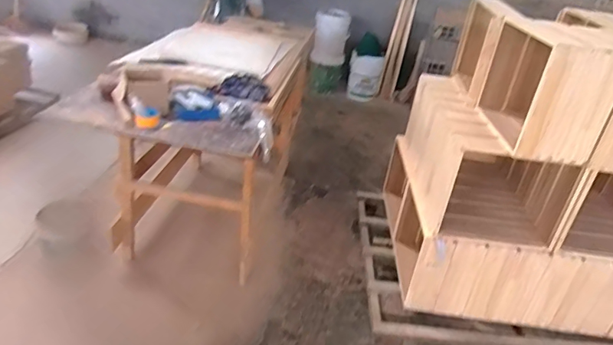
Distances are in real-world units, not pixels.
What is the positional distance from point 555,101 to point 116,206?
166.2 centimetres

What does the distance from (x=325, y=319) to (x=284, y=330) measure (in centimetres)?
17.9

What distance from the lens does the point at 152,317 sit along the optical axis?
1638mm

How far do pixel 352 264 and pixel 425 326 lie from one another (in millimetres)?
463

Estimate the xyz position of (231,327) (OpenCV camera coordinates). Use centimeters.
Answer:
(-29.1, 59.8, 171.5)

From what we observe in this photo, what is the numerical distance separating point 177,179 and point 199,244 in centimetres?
44.3

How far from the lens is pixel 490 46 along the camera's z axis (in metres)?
1.626

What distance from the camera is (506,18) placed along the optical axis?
154.9cm

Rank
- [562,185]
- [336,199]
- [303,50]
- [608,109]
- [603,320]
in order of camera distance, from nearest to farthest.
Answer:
[608,109], [562,185], [603,320], [303,50], [336,199]

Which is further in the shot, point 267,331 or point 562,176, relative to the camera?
point 267,331

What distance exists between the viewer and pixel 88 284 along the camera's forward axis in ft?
5.450

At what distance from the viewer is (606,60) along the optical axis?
1.230 m

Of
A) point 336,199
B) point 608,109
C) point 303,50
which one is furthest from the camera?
point 336,199

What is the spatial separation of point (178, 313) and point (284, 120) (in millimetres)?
1115

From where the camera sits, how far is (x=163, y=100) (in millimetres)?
1478

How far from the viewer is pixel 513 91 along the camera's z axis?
5.461 ft

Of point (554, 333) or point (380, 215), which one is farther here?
point (380, 215)

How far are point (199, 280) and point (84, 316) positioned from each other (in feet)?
1.632

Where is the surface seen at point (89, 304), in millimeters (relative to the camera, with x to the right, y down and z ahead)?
(-785, 477, 1606)

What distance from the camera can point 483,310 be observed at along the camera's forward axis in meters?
1.736

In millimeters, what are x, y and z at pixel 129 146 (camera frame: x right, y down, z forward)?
(-622, -93, 1559)

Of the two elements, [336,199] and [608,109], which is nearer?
[608,109]

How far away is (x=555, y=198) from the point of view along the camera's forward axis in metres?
1.567
